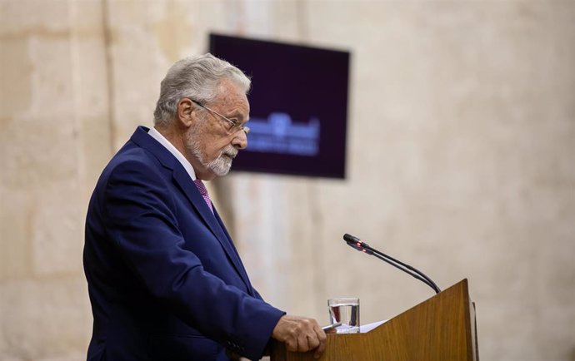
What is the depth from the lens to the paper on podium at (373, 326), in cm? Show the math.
Edge pixels: (359, 327), (387, 320)
Real span across the line of sight ≈ 9.2 cm
Span in pixels = √((387 - 359)² + (327 - 320)²) = 29 px
Focal length ≈ 1920 px
Distance = focal length · real span / span in pixels = 1920 · 9.2 / 29 = 609.1 cm
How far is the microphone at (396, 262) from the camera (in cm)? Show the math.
Edge pixels: (343, 235), (440, 288)
Real span across the line of sight ≈ 39.0 cm
Span in pixels = √((440 - 343)² + (288 - 235)²) = 111 px
Distance = focal length · real span / span in pixels = 1920 · 39.0 / 111 = 674.6 cm
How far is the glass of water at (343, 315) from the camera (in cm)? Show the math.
Edge pixels: (343, 297), (343, 333)
Real span across the line of sight ≈ 11.4 cm
Span in pixels = 333 - 297 = 36 px
Distance = focal length · real span / span in pixels = 1920 · 11.4 / 36 = 608.0 cm
